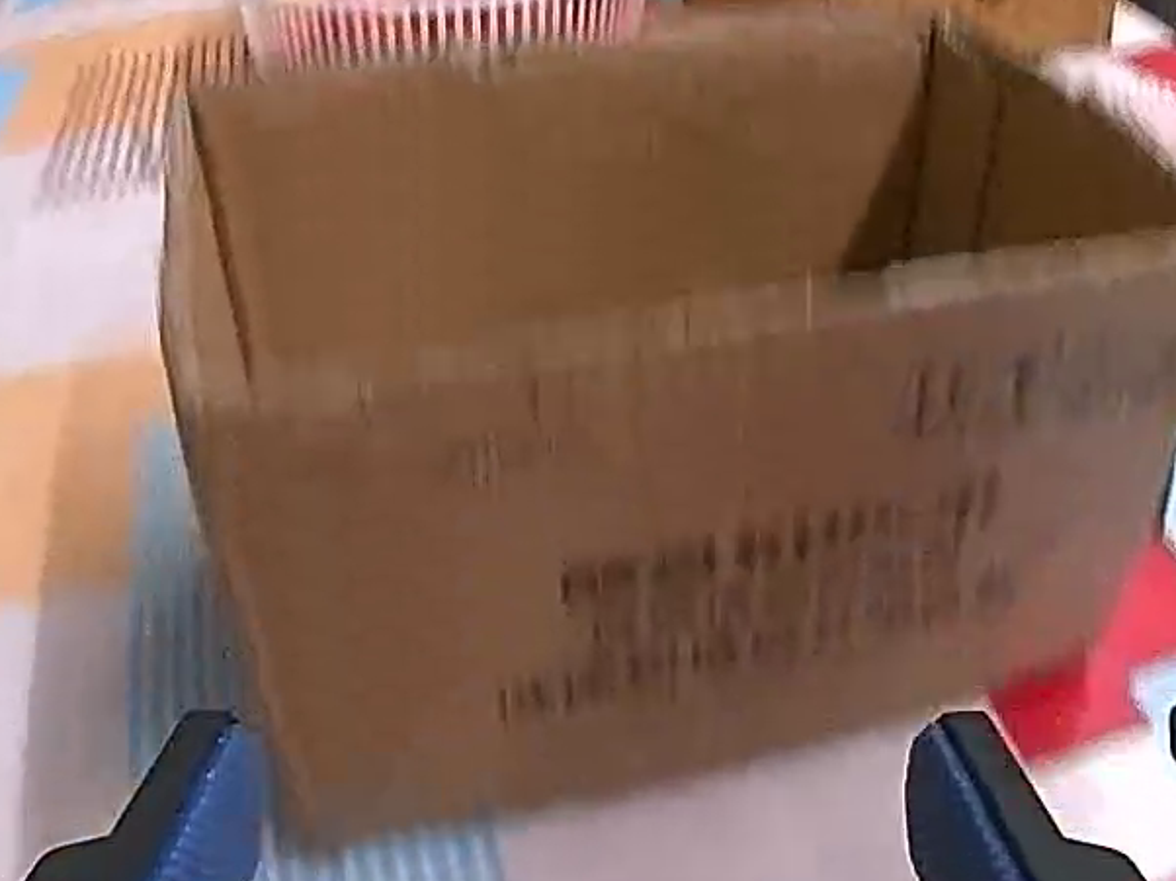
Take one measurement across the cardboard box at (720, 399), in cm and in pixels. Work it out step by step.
Real span ~ 19.8 cm
Edges: (655, 29), (781, 745)
Span in pixels = sqrt((781 - 655)**2 + (745 - 29)**2) = 727 px
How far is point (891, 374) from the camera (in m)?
0.227
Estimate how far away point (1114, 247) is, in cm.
29.2
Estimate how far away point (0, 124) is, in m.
0.628
